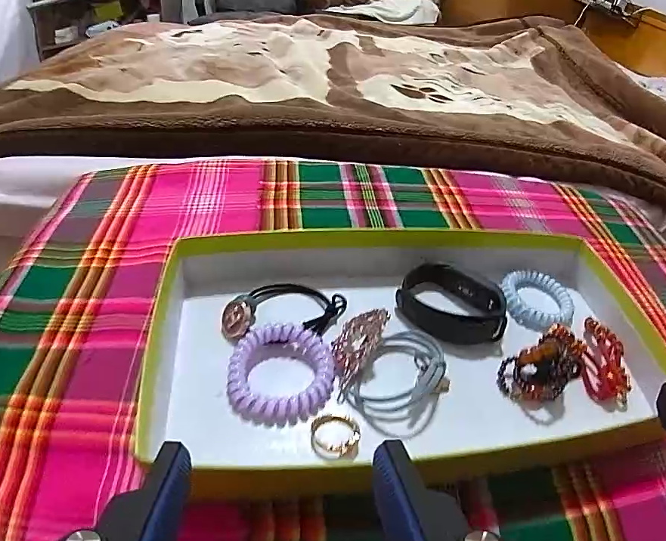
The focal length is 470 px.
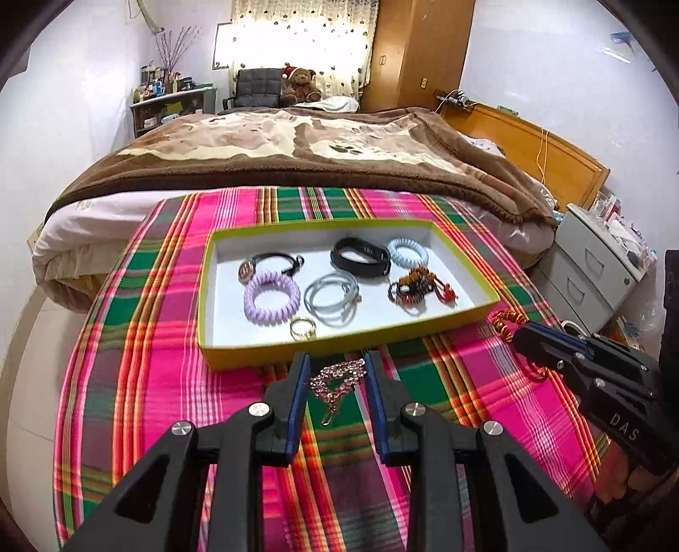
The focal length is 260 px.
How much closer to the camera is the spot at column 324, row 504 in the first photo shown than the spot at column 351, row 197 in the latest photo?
235 mm.
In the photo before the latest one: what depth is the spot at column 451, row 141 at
552 mm.
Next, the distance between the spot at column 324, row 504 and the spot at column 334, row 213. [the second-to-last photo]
227 mm.
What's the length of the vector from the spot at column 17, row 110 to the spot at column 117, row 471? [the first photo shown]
664 mm.
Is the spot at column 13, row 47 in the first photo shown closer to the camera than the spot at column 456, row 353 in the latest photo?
No.
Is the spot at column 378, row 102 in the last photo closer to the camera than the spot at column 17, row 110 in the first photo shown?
No.
